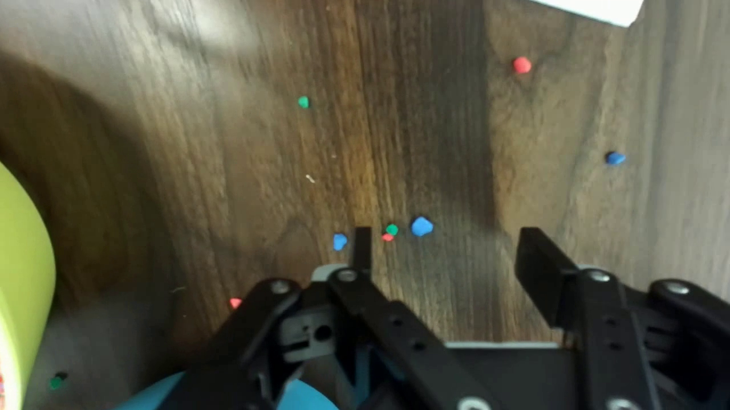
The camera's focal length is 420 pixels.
what depth is pixel (x=393, y=222) at
Answer:
181 millimetres.
what depth is pixel (x=323, y=254) at
Answer:
185 millimetres.
what depth is the brown wooden table at (x=445, y=114) at
Answer:
166 millimetres.
what depth is pixel (x=579, y=188) at
Answer:
179 millimetres.
what depth is pixel (x=386, y=158) at
Answer:
171 millimetres.
what depth is pixel (x=619, y=24) at
Answer:
156 millimetres.
